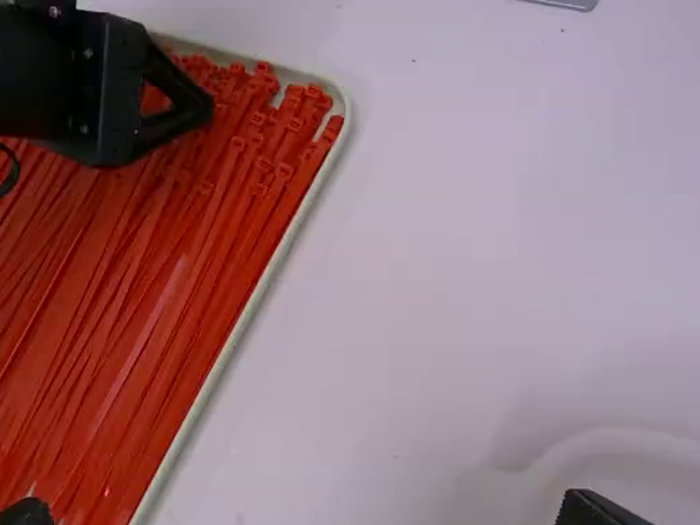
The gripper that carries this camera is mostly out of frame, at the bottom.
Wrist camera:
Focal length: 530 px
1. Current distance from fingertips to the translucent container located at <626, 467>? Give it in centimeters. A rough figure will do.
19
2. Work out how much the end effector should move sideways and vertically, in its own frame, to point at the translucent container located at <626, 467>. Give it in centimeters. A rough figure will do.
14 to the right, 8 down
